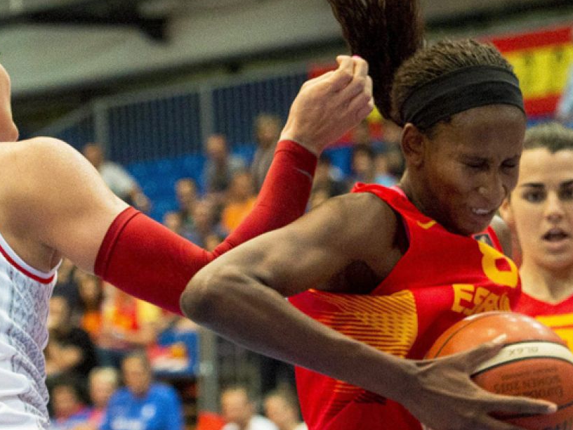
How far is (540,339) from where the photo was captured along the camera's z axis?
239 centimetres

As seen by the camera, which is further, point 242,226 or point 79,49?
point 79,49

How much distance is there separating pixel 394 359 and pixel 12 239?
69 centimetres

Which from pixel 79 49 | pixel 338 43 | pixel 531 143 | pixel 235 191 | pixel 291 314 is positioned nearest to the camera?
pixel 291 314

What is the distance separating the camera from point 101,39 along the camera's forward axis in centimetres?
1582

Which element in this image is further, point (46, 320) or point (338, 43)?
point (338, 43)

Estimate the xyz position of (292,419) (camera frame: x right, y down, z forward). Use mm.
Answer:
(37, 1285, 8495)

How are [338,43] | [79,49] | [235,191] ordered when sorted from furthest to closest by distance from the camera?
[79,49] → [338,43] → [235,191]

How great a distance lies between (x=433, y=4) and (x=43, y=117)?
226 inches

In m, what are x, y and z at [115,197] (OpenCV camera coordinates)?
(-0.31, -0.03, 2.41)

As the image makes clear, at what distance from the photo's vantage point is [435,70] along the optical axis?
2546 millimetres

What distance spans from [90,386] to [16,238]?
26.2 feet

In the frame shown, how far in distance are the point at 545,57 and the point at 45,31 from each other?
283 inches

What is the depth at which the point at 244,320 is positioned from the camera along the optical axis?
2.24 m

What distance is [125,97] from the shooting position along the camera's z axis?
14.7 meters

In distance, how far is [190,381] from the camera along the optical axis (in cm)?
1051

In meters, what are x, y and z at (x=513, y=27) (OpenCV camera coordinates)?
(2.02, -1.67, 12.18)

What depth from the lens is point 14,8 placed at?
49.5ft

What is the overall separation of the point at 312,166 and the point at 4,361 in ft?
2.20

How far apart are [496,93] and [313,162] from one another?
0.35 meters

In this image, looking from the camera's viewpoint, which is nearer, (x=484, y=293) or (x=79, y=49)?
(x=484, y=293)

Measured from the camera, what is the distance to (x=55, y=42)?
16.2 m

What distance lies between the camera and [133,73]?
607 inches
